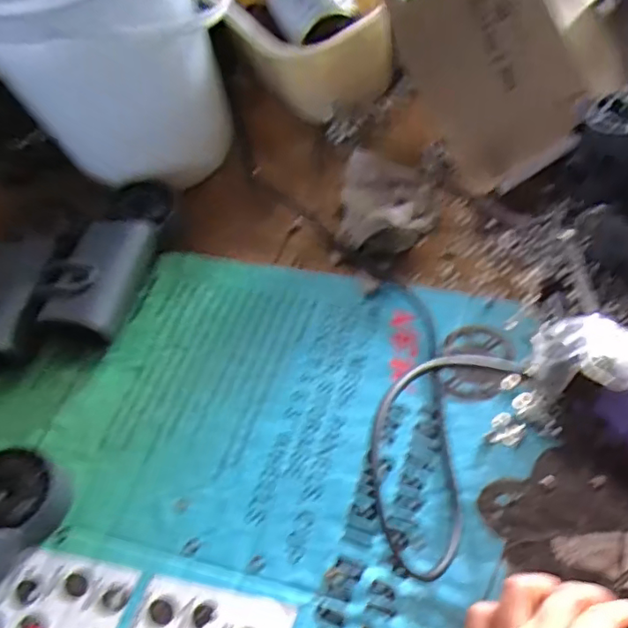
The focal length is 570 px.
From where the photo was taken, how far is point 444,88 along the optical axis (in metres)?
0.527

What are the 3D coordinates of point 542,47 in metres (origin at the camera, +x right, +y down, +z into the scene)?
(0.194, -0.216, 0.502)

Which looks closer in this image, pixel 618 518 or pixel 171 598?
pixel 618 518

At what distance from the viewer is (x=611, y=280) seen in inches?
16.54

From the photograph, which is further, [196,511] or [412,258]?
[412,258]

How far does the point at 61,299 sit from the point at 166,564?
22.0 centimetres

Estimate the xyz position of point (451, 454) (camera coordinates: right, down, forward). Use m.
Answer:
(0.092, 0.093, 0.365)

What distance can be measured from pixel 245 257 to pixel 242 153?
134mm

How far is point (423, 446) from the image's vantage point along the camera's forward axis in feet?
1.240

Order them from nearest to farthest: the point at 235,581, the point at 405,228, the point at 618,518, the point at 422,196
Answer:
the point at 618,518
the point at 235,581
the point at 405,228
the point at 422,196

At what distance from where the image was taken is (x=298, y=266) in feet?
1.677

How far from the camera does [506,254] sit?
18.40 inches

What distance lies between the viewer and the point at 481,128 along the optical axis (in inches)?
20.58

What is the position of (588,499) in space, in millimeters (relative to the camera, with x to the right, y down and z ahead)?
(176, 116, 323)

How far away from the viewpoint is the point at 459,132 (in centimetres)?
52.8

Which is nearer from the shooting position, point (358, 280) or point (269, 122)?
point (358, 280)

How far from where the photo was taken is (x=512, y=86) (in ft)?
1.661

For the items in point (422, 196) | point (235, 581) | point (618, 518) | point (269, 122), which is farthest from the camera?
point (269, 122)

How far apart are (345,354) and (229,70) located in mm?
377

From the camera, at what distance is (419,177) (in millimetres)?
533

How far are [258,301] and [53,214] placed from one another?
0.197 meters

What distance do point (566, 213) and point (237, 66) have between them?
15.42 inches

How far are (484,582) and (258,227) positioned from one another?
0.354 m
